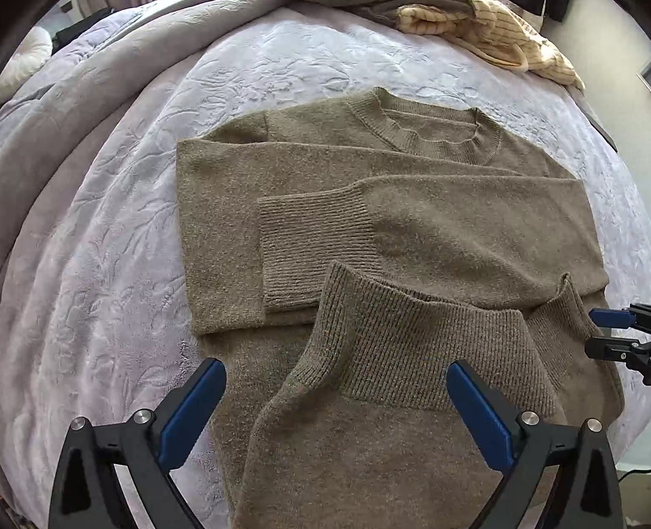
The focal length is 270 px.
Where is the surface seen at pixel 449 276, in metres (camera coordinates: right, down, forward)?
(0.095, 0.008, 0.189)

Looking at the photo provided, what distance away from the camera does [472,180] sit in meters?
0.22

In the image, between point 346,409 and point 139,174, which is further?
point 139,174

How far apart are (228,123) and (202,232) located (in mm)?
116

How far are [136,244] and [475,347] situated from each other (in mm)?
258

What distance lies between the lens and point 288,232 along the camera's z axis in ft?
0.61

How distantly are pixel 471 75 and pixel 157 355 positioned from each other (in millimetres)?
495

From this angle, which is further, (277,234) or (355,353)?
(277,234)

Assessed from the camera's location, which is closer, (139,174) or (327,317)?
(327,317)

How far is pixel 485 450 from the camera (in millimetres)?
59

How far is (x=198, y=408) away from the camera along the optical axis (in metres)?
0.08

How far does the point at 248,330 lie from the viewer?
0.17m

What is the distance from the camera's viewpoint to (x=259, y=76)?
248 mm

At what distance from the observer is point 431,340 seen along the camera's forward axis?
0.463 feet

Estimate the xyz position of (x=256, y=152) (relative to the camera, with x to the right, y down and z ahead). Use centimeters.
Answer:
(-5.8, -9.4, 20.5)

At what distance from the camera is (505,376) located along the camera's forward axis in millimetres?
114

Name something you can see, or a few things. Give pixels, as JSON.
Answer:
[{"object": "bed", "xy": [96, 257]}]

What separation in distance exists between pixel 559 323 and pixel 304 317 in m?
0.22
